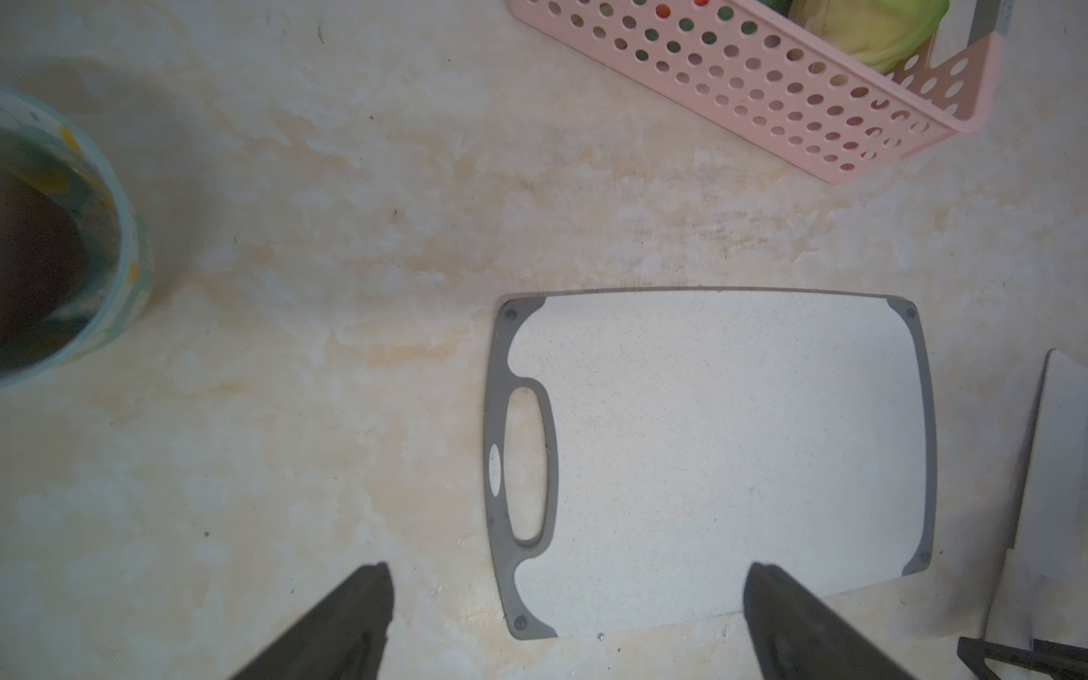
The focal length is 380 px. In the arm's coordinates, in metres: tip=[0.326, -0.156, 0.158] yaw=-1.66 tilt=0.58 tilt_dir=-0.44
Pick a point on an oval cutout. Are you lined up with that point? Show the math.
Oval cutout: pixel (523, 447)
Spot straight below the gripper: (501, 454)
Offset right in the picture ≈ 0.014 m
Offset up in the picture ≈ 0.003 m
Picture right, in the arm's axes = (cos(yaw), sin(yaw)) = (cos(-1.66), sin(-1.66)) = (-0.089, -0.996)
Picture up, in the arm's axes = (-sin(yaw), cos(yaw)) = (0.996, -0.089)
Move = offset right * picture right + offset up * picture up = 0.014 * (-0.089, -0.996) + 0.003 * (0.996, -0.089) = (0.002, -0.014) m
New position = tip + move = (0.326, -0.156) + (0.002, -0.014) = (0.328, -0.170) m
Distance to move = sqrt(0.002^2 + (-0.014)^2) = 0.014 m
Lined up (within 0.02 m)? 0.014 < 0.02, so yes
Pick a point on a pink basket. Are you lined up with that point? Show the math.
Pink basket: pixel (727, 58)
Spot straight below the gripper: (501, 454)
Offset right in the picture ≈ 0.122 m
Offset up in the picture ≈ 0.212 m
Picture right, in the arm's axes = (cos(yaw), sin(yaw)) = (cos(-1.66), sin(-1.66)) = (-0.089, -0.996)
Picture up, in the arm's axes = (-sin(yaw), cos(yaw)) = (0.996, -0.089)
Move = offset right * picture right + offset up * picture up = 0.122 * (-0.089, -0.996) + 0.212 * (0.996, -0.089) = (0.200, -0.140) m
New position = tip + move = (0.326, -0.156) + (0.200, -0.140) = (0.526, -0.296) m
Distance to move = sqrt(0.200^2 + (-0.140)^2) = 0.244 m
Lined up (within 0.02 m)? 0.244 >= 0.02, so no
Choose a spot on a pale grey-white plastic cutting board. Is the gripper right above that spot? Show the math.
Pale grey-white plastic cutting board: pixel (738, 412)
Spot straight below the gripper: (501, 454)
Offset right in the picture ≈ 0.164 m
Offset up in the picture ≈ 0.020 m
Picture right, in the arm's axes = (cos(yaw), sin(yaw)) = (cos(-1.66), sin(-1.66)) = (-0.089, -0.996)
Picture up, in the arm's axes = (-sin(yaw), cos(yaw)) = (0.996, -0.089)
Move = offset right * picture right + offset up * picture up = 0.164 * (-0.089, -0.996) + 0.020 * (0.996, -0.089) = (0.005, -0.165) m
New position = tip + move = (0.326, -0.156) + (0.005, -0.165) = (0.331, -0.321) m
Distance to move = sqrt(0.005^2 + (-0.165)^2) = 0.165 m
Lined up (within 0.02 m)? 0.165 >= 0.02, so no
